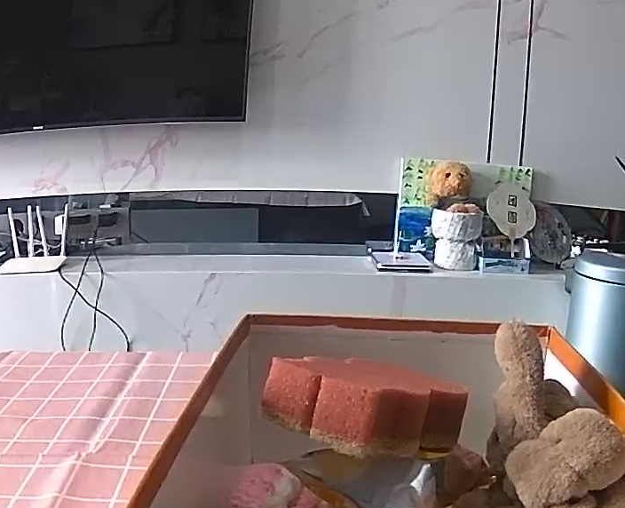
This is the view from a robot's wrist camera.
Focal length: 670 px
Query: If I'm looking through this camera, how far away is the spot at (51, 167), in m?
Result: 1.898 metres from the camera.
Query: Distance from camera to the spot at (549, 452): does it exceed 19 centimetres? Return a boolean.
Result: True
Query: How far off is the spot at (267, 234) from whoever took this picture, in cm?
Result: The camera is 193.7 centimetres from the spot at (267, 234).
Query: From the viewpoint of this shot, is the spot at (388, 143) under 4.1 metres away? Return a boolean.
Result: True
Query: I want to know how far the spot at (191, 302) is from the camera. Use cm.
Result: Depth: 169.3 centimetres.
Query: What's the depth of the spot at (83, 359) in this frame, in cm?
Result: The depth is 70.0 centimetres.
